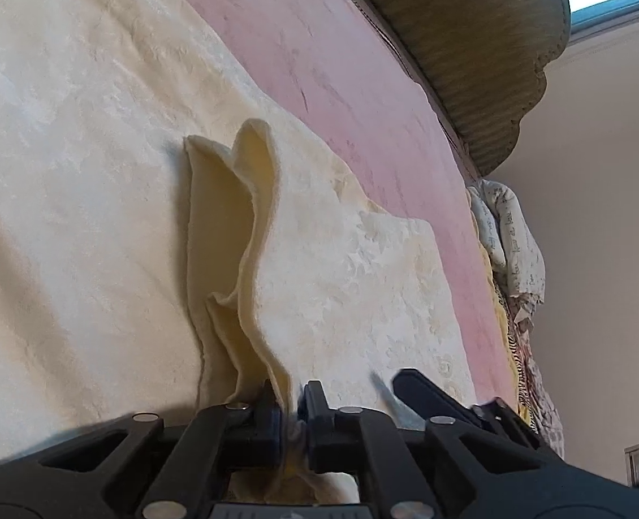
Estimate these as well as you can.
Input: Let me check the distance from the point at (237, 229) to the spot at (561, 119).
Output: About 2.446 metres.
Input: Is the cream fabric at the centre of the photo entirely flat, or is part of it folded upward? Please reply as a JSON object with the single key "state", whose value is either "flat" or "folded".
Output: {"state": "folded"}
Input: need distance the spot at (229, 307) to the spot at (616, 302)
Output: About 2.282 metres.
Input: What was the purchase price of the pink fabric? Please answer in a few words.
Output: The photo cannot show that.
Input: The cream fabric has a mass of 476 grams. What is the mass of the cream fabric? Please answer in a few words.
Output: 476 grams.
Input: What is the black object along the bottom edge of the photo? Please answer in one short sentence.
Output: It is a gripper with black fingers.
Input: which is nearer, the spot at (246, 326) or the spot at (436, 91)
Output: The spot at (246, 326).
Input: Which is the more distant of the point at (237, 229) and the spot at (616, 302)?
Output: The spot at (616, 302).
